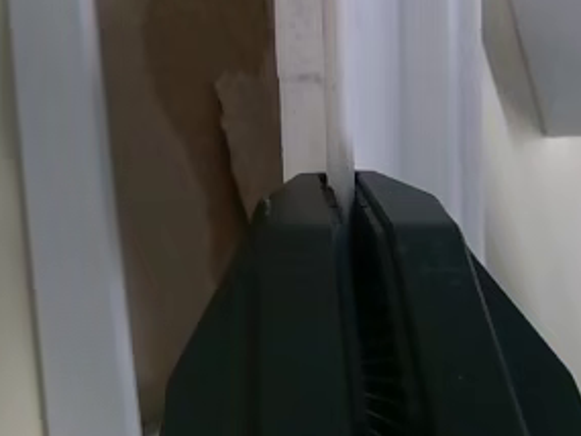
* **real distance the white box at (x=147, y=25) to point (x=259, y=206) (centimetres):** 6.6
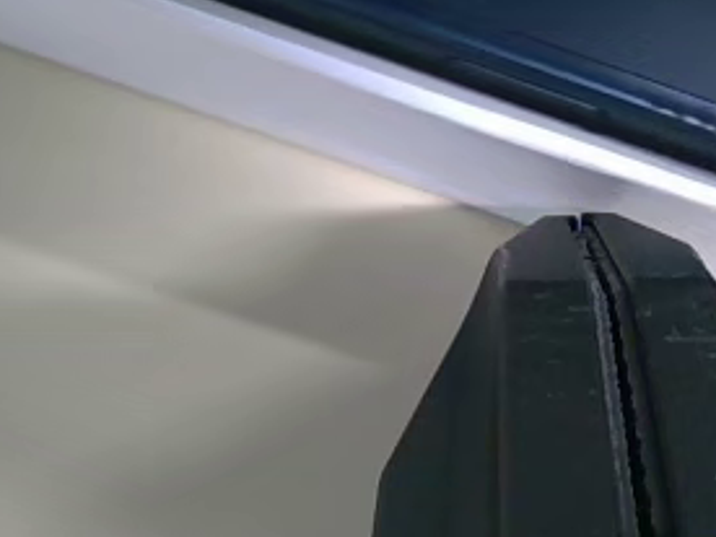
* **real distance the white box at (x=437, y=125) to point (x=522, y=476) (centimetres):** 4.2
